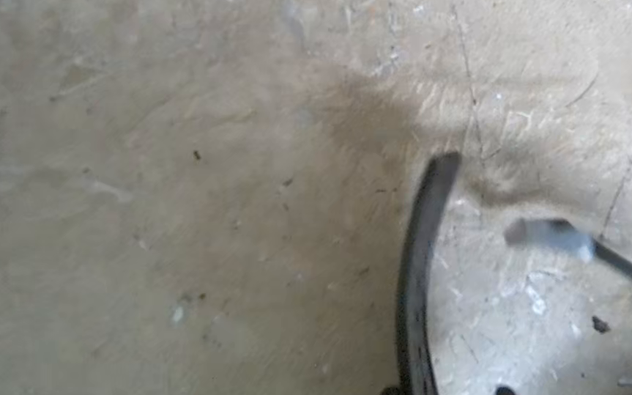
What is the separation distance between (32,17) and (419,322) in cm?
9.7

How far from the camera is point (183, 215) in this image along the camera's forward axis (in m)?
0.11

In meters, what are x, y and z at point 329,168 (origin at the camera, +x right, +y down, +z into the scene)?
(0.004, -0.006, 0.112)

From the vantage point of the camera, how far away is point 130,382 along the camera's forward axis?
116 millimetres

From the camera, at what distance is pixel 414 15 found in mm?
109

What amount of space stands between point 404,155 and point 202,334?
0.05 meters

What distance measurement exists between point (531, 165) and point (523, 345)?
0.04 metres

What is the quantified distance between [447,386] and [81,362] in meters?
0.07

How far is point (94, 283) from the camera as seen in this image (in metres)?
0.11

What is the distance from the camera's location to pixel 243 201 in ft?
0.37

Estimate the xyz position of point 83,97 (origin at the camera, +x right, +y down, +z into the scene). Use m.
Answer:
(-0.043, -0.019, 0.111)

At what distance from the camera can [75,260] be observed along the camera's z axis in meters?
0.11

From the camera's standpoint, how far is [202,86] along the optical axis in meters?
0.11

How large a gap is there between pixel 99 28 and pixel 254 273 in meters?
0.06

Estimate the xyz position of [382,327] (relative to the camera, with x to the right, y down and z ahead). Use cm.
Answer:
(1.6, 2.7, 11.6)

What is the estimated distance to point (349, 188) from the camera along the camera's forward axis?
0.11 meters

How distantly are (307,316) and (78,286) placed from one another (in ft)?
0.14

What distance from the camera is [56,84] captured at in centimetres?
11.0
